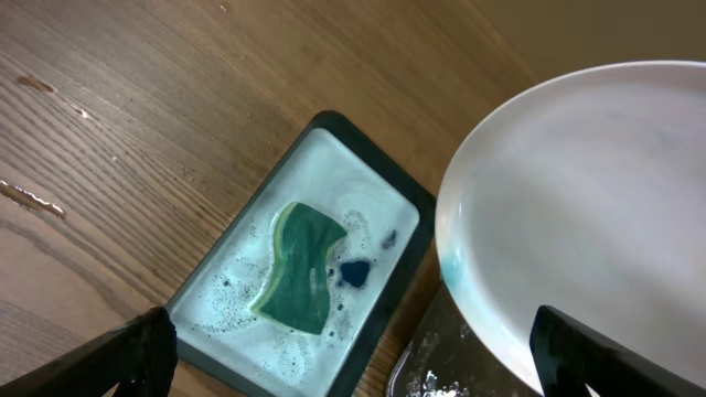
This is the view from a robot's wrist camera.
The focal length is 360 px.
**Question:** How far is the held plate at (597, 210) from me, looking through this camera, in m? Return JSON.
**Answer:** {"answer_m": 0.19}

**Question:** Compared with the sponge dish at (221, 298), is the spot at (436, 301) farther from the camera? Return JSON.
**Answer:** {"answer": true}

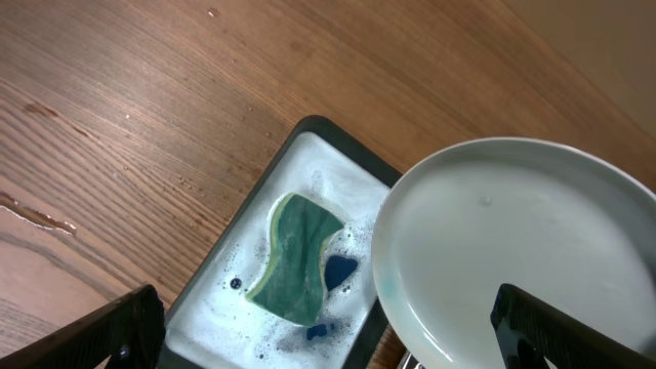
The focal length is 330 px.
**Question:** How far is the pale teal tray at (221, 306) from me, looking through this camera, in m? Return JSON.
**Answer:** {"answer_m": 0.32}

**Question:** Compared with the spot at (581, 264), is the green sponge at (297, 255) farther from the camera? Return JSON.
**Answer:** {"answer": true}

